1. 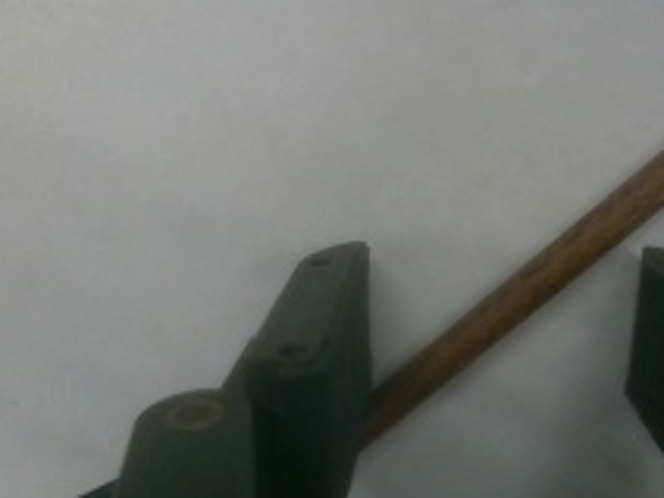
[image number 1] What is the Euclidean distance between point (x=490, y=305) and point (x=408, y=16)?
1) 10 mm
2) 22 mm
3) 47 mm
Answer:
3)
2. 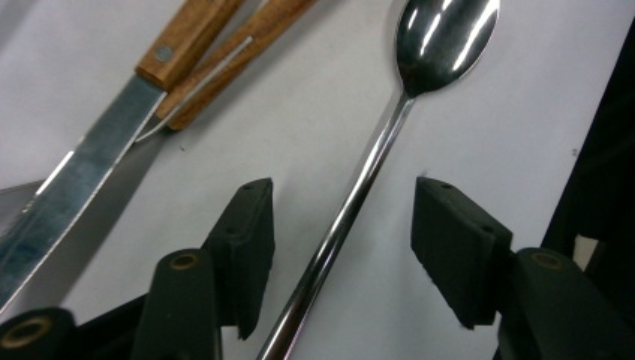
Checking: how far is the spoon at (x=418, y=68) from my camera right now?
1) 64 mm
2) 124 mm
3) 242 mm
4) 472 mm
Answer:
2)
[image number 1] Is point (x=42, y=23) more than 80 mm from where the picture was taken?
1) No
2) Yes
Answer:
2)
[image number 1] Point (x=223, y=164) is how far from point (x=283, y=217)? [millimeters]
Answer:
13 mm
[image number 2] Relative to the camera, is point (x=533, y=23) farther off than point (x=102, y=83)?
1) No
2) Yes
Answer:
2)
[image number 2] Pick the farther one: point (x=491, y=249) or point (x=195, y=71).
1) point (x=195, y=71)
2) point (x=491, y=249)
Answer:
1)
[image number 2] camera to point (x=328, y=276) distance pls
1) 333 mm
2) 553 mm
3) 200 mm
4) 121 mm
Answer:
4)
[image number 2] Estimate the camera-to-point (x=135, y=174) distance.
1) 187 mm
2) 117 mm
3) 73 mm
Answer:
2)
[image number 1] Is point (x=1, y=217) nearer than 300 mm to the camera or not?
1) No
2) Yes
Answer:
2)
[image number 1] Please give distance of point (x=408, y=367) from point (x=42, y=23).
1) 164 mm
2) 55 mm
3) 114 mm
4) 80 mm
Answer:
4)
